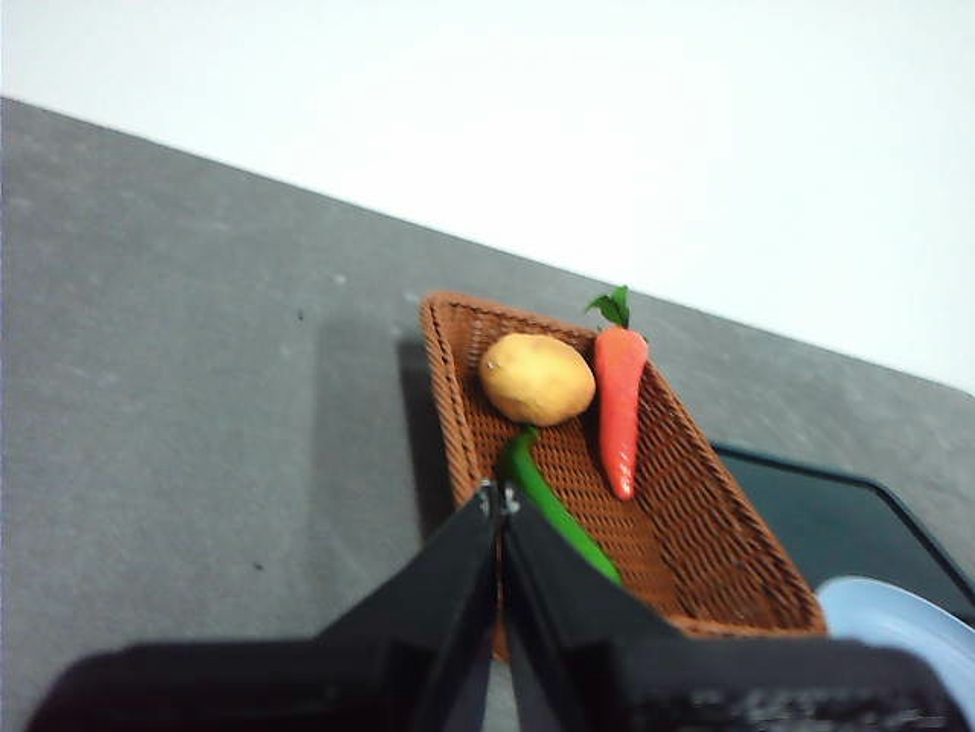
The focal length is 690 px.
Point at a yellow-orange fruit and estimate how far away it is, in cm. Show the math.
Position in the image: (538, 378)
Edges: (480, 379), (594, 379)
Apparent size = 594 − 480 = 114 px
Real size ≈ 8.1 cm
Distance from the camera = focal length × real size ÷ apparent size = 690 × 8.1 ÷ 114 = 49.0 cm
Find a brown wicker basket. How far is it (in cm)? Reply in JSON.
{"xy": [716, 539], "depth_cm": 40.8}
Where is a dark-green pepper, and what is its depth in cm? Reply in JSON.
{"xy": [556, 505], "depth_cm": 37.9}
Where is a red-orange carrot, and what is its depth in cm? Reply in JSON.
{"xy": [619, 407], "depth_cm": 48.0}
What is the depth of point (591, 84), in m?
0.735
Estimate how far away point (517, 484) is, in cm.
40.0
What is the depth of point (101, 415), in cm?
35.8
